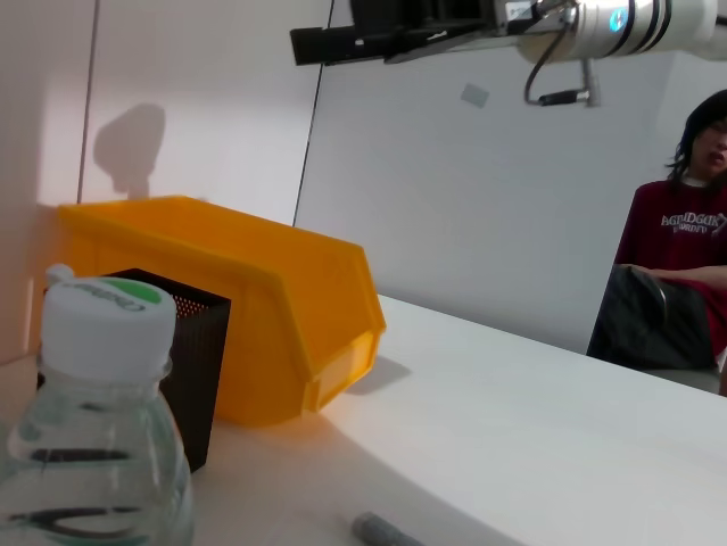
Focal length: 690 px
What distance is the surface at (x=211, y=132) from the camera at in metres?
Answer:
approx. 0.680 meters
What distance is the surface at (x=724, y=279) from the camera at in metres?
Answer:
approx. 2.046 meters
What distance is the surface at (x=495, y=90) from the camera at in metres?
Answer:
approx. 0.814 meters
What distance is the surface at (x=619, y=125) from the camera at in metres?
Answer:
approx. 0.781 meters
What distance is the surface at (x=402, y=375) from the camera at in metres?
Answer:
approx. 0.635 meters
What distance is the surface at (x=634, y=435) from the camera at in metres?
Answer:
approx. 0.613 meters
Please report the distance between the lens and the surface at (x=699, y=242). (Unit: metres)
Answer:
approx. 2.242 meters
